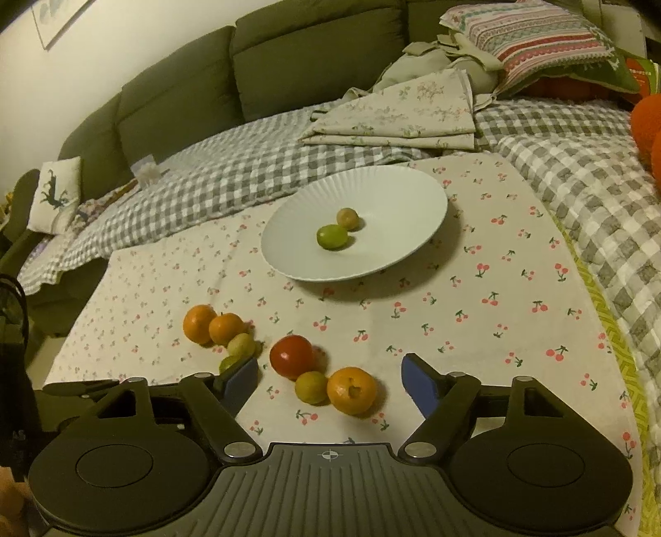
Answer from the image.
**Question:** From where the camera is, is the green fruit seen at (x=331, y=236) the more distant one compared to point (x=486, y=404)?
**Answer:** Yes.

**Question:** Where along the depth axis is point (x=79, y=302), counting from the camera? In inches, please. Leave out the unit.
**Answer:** 29.5

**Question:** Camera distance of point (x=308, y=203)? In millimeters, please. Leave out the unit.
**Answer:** 397

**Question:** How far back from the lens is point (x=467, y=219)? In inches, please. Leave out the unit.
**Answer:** 12.1

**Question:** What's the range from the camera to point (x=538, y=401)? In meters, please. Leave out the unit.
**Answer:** 0.070

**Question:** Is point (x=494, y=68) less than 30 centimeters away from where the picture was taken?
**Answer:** No.

